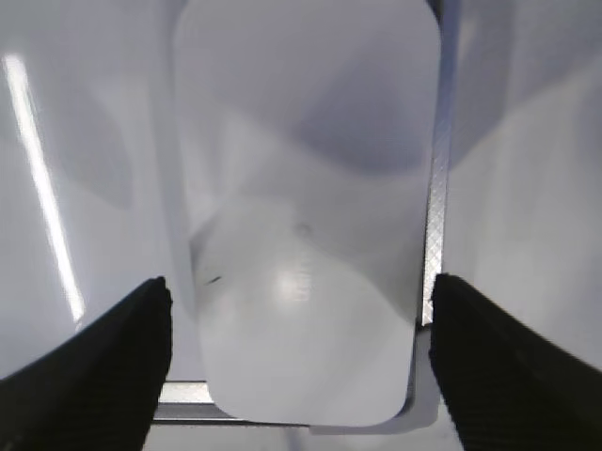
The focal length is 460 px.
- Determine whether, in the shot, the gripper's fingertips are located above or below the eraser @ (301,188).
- below
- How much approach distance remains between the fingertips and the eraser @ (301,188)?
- 18 millimeters
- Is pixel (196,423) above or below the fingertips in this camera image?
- below
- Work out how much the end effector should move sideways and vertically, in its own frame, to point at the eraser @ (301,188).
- right by 1 millimeter, up by 26 millimeters
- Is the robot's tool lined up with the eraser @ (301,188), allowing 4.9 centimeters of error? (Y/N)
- Y
